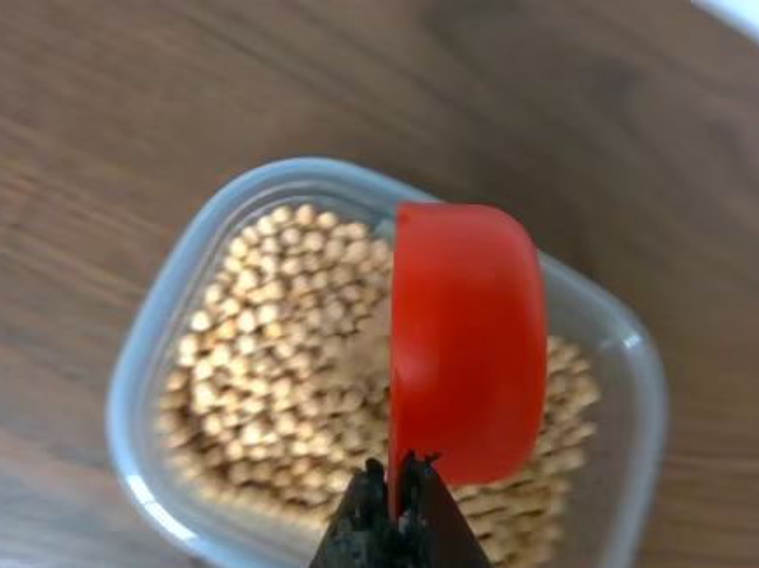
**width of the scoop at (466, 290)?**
Just about 2.9 cm.

